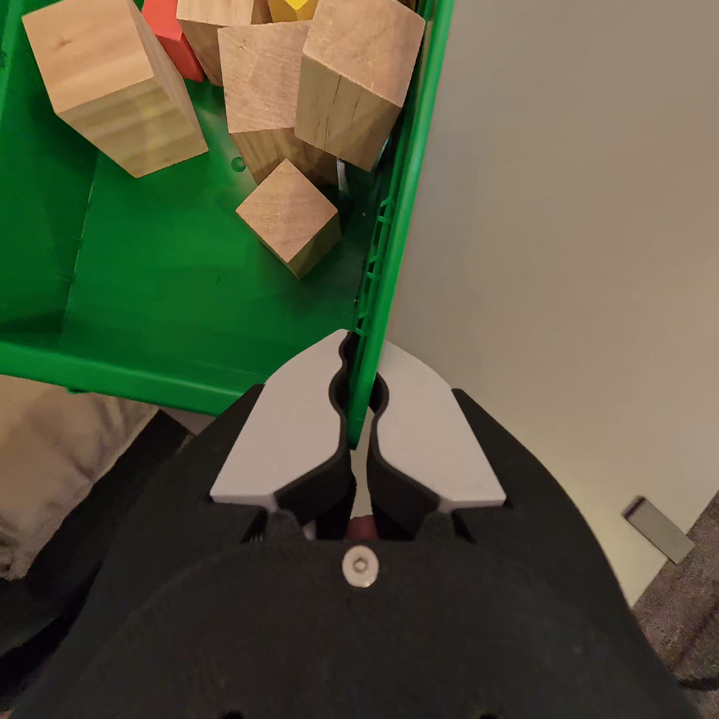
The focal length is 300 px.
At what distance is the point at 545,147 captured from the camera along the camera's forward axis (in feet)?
0.649

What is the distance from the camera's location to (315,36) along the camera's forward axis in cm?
10.7

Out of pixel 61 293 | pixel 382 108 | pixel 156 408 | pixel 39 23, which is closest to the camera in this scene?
pixel 382 108

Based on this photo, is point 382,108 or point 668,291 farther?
point 668,291

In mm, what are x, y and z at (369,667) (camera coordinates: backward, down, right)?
(-40, 40, 1)

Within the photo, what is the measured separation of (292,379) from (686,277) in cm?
26.4

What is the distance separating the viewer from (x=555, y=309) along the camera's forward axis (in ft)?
0.650

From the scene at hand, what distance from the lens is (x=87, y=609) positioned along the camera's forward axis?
0.047 meters

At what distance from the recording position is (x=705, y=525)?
897 millimetres

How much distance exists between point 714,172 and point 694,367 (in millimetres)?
128

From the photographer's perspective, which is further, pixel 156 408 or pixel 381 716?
pixel 156 408

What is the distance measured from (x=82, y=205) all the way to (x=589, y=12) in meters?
0.349

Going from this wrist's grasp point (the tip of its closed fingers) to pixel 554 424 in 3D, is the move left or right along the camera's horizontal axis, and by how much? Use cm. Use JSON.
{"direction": "right", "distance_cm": 12.7}

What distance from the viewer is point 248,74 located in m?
0.140

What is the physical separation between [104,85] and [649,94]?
1.041 ft

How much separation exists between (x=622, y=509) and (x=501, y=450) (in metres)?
0.200

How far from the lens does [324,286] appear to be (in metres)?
0.189

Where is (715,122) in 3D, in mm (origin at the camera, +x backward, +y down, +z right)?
(-198, -155, 233)

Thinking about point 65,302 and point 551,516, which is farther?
point 65,302

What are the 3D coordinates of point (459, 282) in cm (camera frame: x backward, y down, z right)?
(-19.8, -5.1, 6.6)

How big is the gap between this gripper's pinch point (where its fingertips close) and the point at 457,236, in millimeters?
110

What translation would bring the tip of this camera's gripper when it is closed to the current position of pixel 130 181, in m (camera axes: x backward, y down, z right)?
(-0.046, -0.102, -0.145)

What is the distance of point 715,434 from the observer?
198mm

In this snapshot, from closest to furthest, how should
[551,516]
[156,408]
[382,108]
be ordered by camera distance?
[551,516]
[382,108]
[156,408]

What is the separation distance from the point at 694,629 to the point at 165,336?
5.128 feet

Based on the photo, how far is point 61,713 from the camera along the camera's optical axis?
0.036 meters

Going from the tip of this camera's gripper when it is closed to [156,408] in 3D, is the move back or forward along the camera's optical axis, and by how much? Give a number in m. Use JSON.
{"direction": "forward", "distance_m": 0.222}
